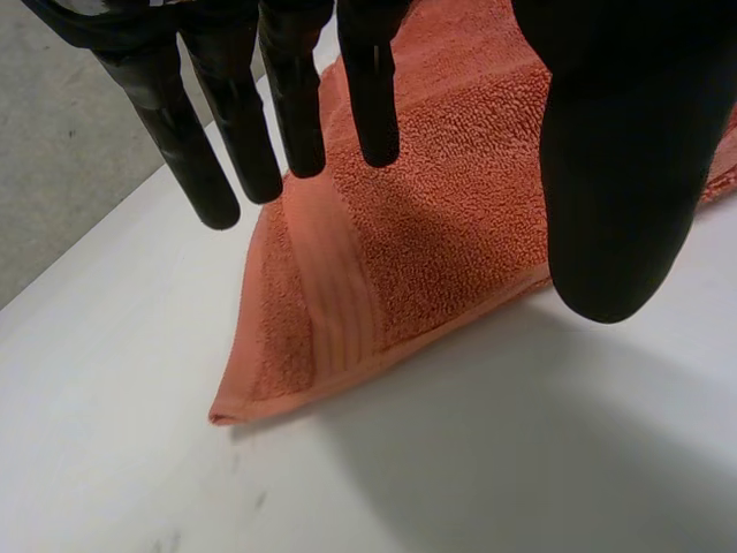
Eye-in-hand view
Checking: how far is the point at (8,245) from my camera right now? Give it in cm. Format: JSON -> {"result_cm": 57.7}
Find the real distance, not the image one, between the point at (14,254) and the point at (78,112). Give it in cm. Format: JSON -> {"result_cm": 20.2}
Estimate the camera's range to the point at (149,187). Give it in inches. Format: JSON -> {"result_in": 23.2}
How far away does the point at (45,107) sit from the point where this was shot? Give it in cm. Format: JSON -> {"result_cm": 55.6}
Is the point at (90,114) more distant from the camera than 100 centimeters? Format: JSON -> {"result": false}
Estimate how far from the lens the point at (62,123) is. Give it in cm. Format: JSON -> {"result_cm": 57.0}
